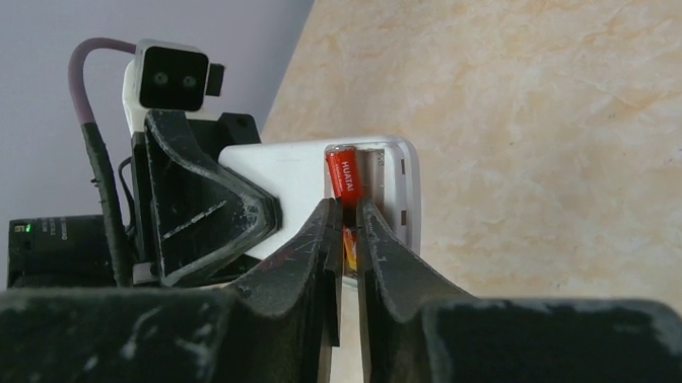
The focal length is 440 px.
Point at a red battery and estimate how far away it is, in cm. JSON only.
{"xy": [341, 157], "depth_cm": 14.8}
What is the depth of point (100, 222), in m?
0.275
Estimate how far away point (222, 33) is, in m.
0.777
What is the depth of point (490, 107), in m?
0.518
